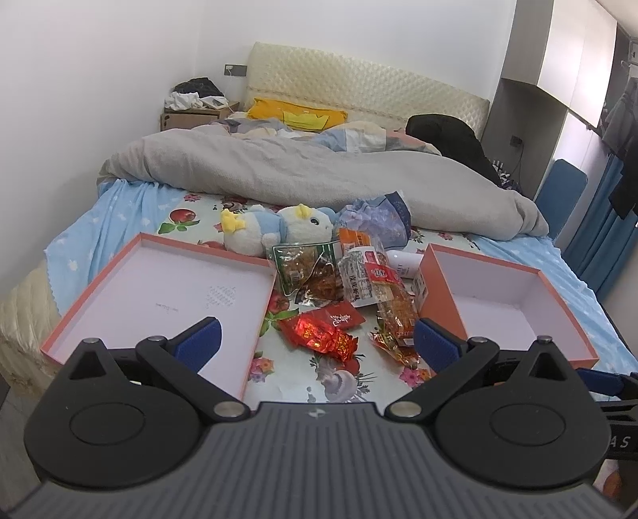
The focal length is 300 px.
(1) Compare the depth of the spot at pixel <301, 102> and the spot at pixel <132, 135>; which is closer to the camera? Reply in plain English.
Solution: Checking the spot at pixel <301, 102> against the spot at pixel <132, 135>, the one with less depth is the spot at pixel <132, 135>.
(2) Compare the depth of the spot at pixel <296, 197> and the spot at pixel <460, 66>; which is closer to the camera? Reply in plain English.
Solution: Checking the spot at pixel <296, 197> against the spot at pixel <460, 66>, the one with less depth is the spot at pixel <296, 197>.
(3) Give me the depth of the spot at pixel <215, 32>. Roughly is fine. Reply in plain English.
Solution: The distance between the lens and the spot at pixel <215, 32> is 1.7 m.
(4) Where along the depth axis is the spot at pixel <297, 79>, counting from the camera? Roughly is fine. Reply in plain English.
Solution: The spot at pixel <297, 79> lies at roughly 1.8 m from the camera.
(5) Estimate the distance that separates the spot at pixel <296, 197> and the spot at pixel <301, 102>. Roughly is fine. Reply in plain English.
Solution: The real-world distance between the spot at pixel <296, 197> and the spot at pixel <301, 102> is approximately 1.4 m.
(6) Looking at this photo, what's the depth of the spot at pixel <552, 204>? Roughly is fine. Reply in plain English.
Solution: The range from the camera to the spot at pixel <552, 204> is 1.6 m.
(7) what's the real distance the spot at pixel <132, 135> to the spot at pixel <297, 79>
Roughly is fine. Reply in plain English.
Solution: The direct distance between the spot at pixel <132, 135> and the spot at pixel <297, 79> works out to 1.2 m.
